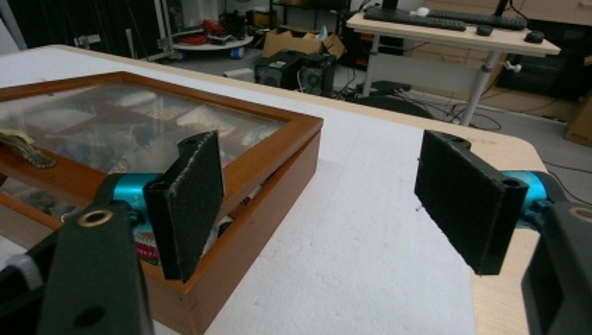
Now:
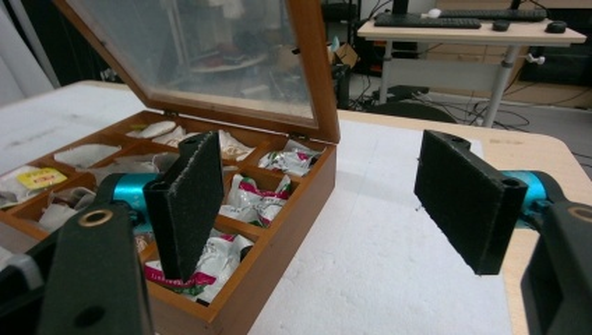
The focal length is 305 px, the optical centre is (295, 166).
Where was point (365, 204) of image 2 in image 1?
[344, 190]
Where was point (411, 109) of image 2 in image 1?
[392, 104]
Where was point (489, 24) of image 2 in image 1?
[473, 28]
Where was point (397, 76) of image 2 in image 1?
[381, 71]
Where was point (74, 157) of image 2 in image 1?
[43, 120]
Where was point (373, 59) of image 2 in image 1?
[359, 52]
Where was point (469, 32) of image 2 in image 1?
[454, 34]
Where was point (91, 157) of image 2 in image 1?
[62, 121]
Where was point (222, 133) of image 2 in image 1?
[205, 108]
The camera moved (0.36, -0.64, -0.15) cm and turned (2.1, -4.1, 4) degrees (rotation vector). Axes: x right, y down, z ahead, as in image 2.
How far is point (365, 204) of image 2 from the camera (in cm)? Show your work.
In image 1: (344, 190)
Lens distortion: small
Without the rotation = (344, 190) rotated by (-2.1, 4.1, -4) degrees = (369, 197)
Shift in y = 197 − 204 = -7 px, too small to triangulate
Depth by eye ≈ 29.6 cm
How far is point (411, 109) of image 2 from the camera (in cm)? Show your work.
In image 1: (392, 104)
Lens distortion: small
Without the rotation = (392, 104) rotated by (-2.1, 4.1, -4) degrees = (412, 107)
Shift in y = 107 − 109 = -2 px, too small to triangulate
Depth by eye ≈ 105.2 cm
